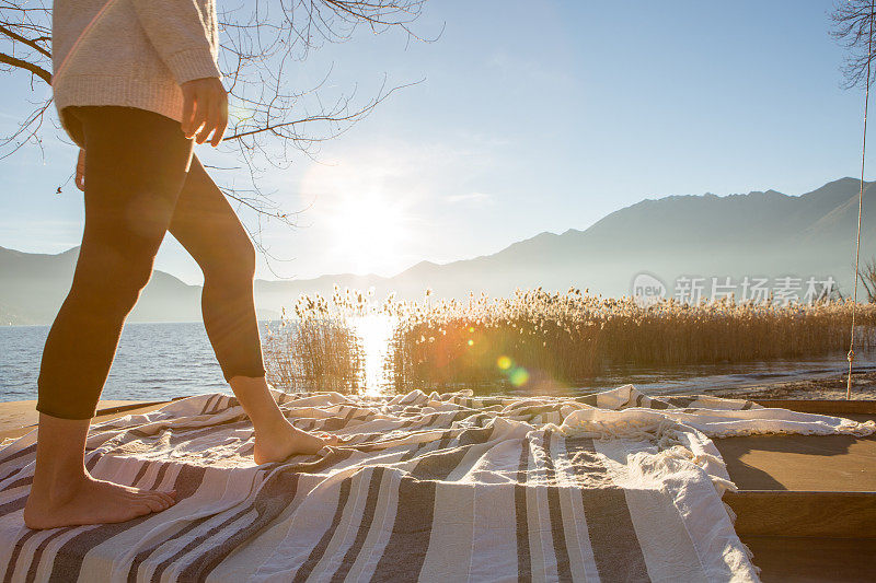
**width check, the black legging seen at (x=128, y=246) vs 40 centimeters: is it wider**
No.

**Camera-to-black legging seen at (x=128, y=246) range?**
93 centimeters.

